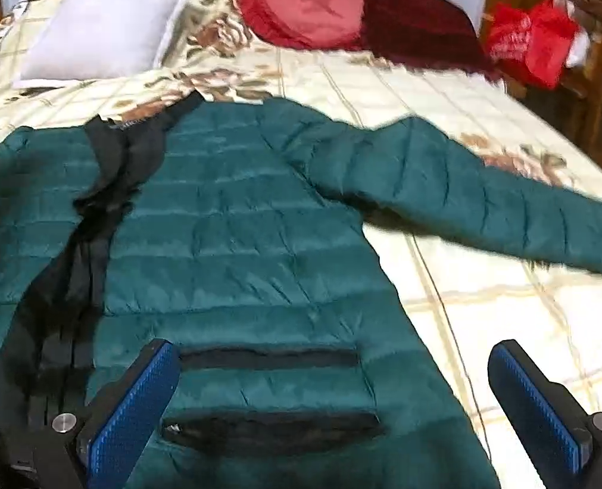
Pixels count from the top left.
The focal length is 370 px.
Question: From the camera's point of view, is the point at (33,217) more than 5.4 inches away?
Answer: yes

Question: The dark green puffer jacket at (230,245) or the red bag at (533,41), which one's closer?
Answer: The dark green puffer jacket sits closer.

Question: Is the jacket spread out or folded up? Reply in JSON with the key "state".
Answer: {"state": "spread out"}

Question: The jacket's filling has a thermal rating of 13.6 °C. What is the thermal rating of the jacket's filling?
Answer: The jacket's filling is rated at 13.6 °C.

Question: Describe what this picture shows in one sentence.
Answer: A dark green quilted jacket with black trim is spread out on a bed with a patterned cover, with cushions behind it and two gripper fingers at the bottom of the view.

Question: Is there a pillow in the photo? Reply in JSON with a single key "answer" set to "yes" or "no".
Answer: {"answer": "yes"}

